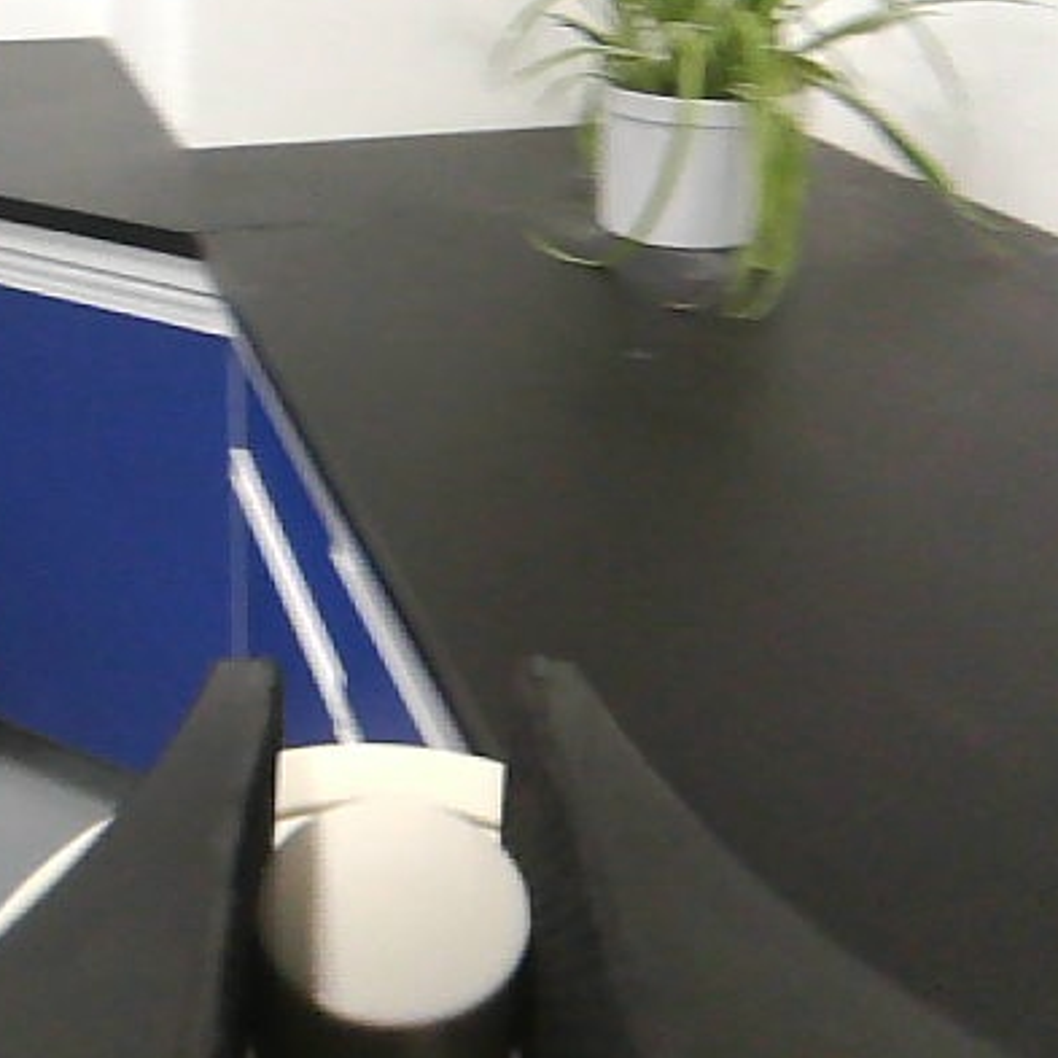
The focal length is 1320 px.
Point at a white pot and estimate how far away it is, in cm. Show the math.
Location: (677, 179)
Edges: (601, 165), (754, 177)
Span in pixels = sqrt((754 - 601)**2 + (177 - 165)**2) = 153 px
Physical span ~ 13.1 cm
Depth = focal length * physical span / span in pixels = 1320 * 13.1 / 153 = 113.0 cm
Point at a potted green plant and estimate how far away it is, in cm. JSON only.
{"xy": [706, 20], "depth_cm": 102.9}
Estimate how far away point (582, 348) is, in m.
0.931
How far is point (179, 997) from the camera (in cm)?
6.9
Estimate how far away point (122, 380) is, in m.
1.259
